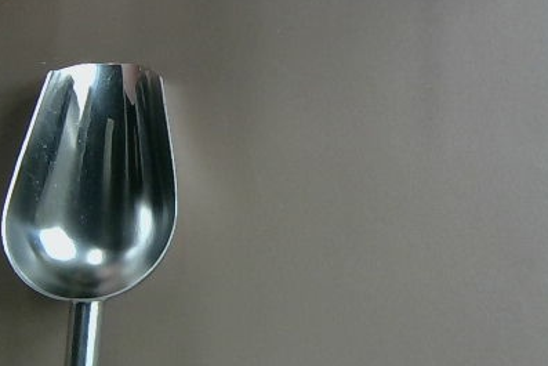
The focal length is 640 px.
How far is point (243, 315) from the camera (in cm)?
40.1
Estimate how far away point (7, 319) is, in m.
0.393
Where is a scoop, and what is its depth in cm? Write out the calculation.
Pixel: (90, 192)
Edge pixels: (0, 234), (142, 281)
Span in the image = √((142 - 0)² + (281 - 234)²) = 150 px
Actual span ≈ 8.3 cm
Distance = focal length × actual span / span in the image = 640 × 8.3 / 150 = 35.4 cm
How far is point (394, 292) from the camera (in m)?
0.407
